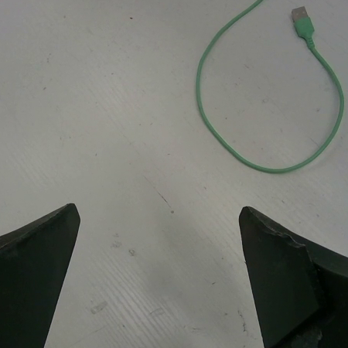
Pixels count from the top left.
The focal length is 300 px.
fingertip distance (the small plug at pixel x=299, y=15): 25.8 centimeters
